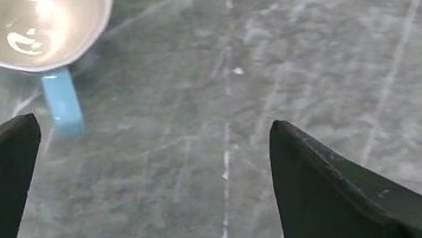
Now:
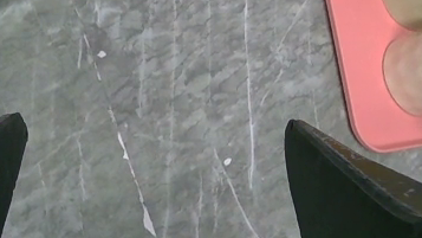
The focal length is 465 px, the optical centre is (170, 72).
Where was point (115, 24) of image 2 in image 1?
[260, 46]
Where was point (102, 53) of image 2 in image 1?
[238, 70]
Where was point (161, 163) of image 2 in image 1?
[255, 196]
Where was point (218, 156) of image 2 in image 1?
hidden
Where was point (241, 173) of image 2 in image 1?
hidden
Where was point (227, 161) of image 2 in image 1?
hidden
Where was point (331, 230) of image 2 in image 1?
on the gripper
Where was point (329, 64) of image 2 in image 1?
out of view
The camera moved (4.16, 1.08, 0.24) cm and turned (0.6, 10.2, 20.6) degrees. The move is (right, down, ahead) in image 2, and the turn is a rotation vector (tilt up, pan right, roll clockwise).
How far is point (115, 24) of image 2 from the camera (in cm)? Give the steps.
Match in image 1: (260, 46)
Lens distortion: small
Without the rotation = (260, 46) rotated by (-0.6, -10.2, -20.6) degrees = (164, 36)
Disparity in x = 164 - 115 = 49 px
Pixels from centre = 164 - 170 = -6 px
Depth = (focal length * move right - pixels from centre * move ahead) / disparity = (465 * 4.16 - (-6) * 0.24) / 49 = (1934.4 - (-1.44)) / 49 = 1935.84 / 49 = 39.5 cm
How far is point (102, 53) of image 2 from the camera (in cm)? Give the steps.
Match in image 1: (238, 70)
Lens distortion: small
Without the rotation = (238, 70) rotated by (-0.6, -10.2, -20.6) degrees = (152, 66)
Disparity in x = 152 - 102 = 50 px
Pixels from centre = 152 - 170 = -18 px
Depth = (focal length * move right - pixels from centre * move ahead) / disparity = (465 * 4.16 - (-18) * 0.24) / 50 = (1934.4 - (-4.32)) / 50 = 1938.72 / 50 = 38.8 cm
